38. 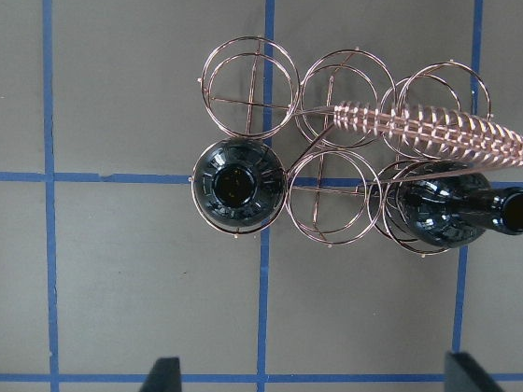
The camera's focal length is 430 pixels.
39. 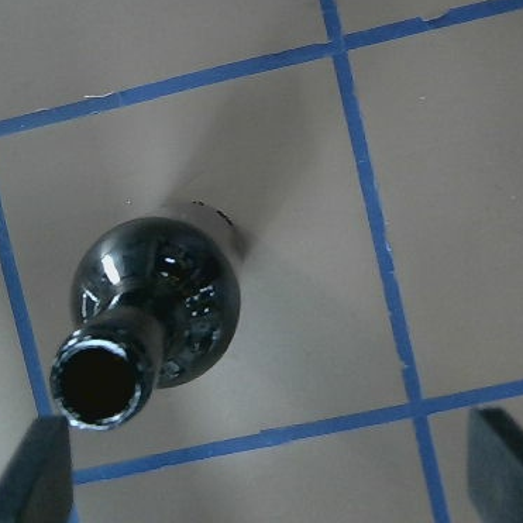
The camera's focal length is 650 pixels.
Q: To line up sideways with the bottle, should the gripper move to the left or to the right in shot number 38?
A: right
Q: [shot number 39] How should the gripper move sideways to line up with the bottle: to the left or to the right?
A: left
